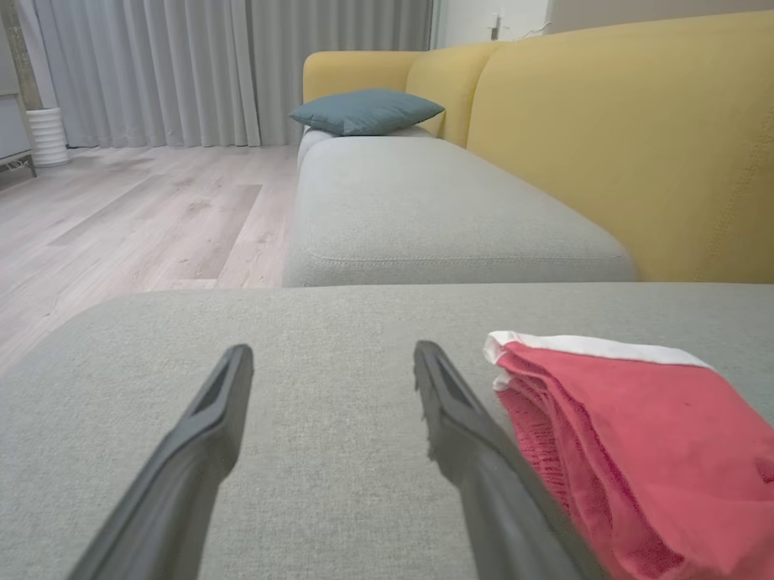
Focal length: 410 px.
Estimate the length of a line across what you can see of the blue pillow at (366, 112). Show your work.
True size ≈ 62.5 cm
Opposite edges: (291, 112), (439, 112)
Apparent size = 439 - 291 = 148 px
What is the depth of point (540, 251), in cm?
62.2
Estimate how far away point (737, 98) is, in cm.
51.2
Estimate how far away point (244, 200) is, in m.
2.090
